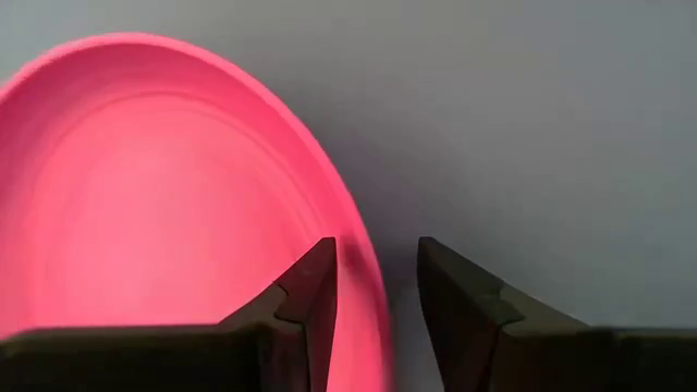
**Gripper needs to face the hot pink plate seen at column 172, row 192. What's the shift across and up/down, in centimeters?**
7.9 left, 1.0 up

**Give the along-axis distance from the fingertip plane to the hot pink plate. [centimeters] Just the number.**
3.2

